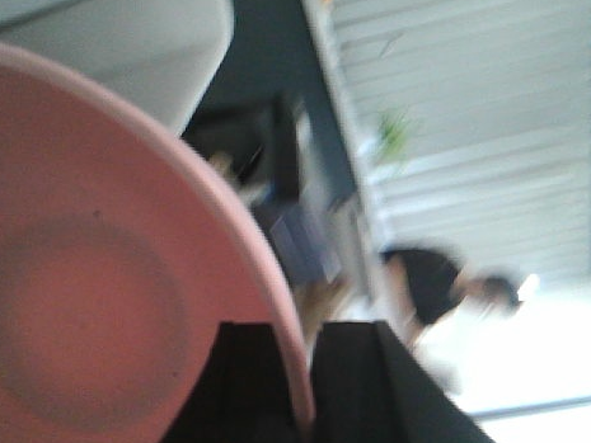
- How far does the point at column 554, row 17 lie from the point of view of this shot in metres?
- 2.003m
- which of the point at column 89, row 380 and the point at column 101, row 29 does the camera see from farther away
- The point at column 101, row 29
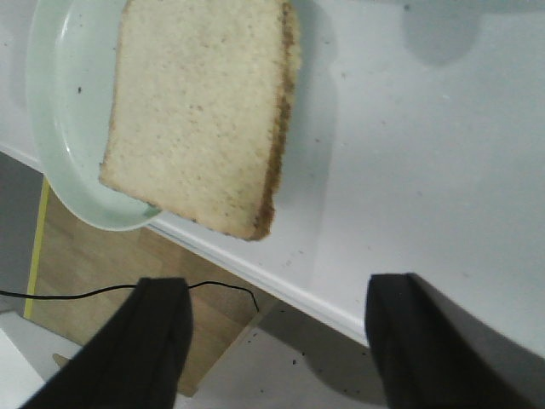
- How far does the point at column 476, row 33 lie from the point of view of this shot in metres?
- 0.145m
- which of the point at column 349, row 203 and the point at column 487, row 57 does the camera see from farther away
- The point at column 349, row 203
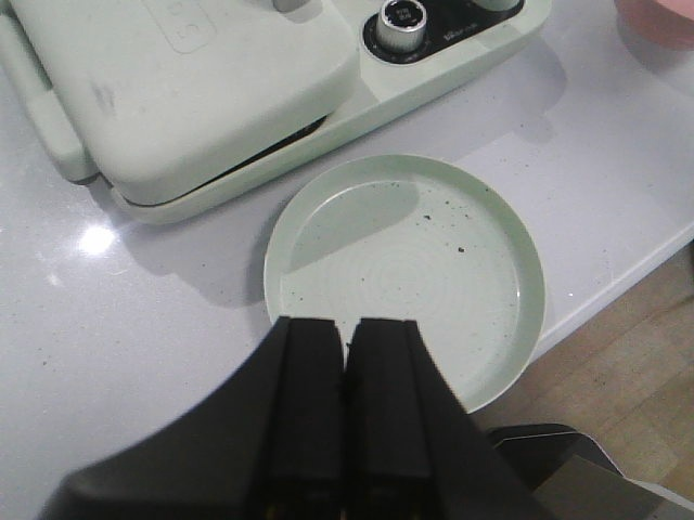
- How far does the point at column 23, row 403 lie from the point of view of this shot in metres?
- 0.319m
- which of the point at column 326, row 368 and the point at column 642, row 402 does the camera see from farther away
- The point at column 642, row 402
